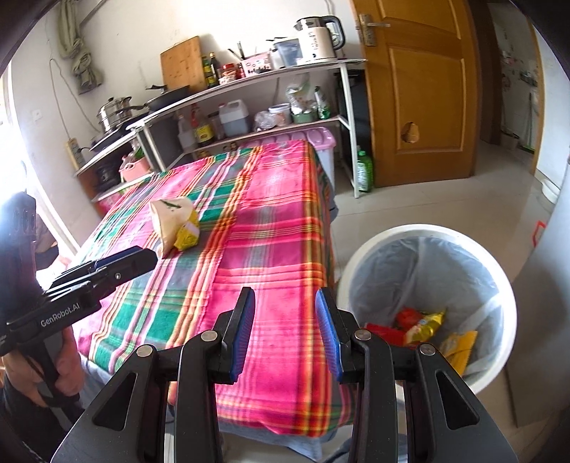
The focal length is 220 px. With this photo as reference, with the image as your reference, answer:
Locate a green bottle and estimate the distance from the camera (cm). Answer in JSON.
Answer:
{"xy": [364, 173], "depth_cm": 105.4}

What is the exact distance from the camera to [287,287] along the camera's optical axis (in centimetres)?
20.1

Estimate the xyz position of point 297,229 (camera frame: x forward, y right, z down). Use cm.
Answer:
(26.0, 1.6, -1.2)

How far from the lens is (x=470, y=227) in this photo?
2.593 ft

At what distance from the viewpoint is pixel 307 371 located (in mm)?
140

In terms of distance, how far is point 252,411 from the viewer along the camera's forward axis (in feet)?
0.391

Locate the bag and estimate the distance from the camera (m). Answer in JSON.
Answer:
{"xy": [169, 217], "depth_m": 0.263}

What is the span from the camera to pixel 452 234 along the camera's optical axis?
24.5 centimetres

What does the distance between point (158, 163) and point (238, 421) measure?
1.209 m

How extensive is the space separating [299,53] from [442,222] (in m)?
1.092

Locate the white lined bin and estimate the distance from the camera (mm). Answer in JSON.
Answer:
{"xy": [356, 271], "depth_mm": 251}

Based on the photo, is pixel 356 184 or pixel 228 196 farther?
pixel 356 184

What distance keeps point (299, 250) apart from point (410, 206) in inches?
39.73

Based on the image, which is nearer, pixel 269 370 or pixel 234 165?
pixel 269 370

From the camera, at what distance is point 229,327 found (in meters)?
0.084

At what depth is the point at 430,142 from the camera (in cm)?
93.5

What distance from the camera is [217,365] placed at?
65 millimetres

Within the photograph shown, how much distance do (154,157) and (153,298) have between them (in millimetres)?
1038

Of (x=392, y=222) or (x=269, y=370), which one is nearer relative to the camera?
(x=269, y=370)

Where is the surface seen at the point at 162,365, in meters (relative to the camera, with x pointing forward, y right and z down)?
(0.064, -0.046, 0.047)
